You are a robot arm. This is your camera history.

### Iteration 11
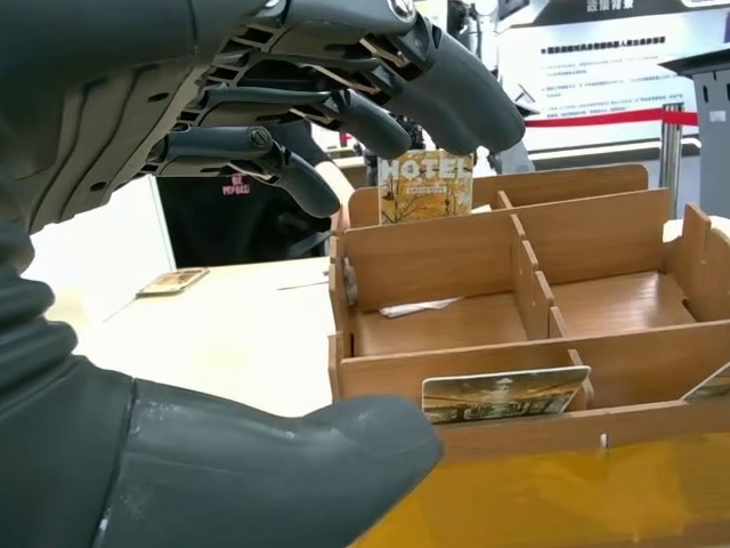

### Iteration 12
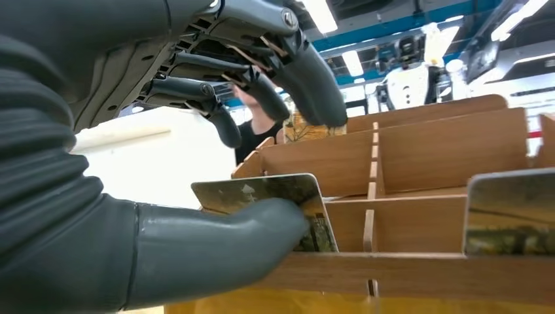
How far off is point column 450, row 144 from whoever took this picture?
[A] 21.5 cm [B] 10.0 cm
[A]
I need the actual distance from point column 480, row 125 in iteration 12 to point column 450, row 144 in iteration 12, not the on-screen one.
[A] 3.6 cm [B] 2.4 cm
[B]
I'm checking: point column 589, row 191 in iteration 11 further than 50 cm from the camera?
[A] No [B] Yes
[A]
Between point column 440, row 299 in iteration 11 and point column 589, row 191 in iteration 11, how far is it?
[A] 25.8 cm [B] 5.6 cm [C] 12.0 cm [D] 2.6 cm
[C]
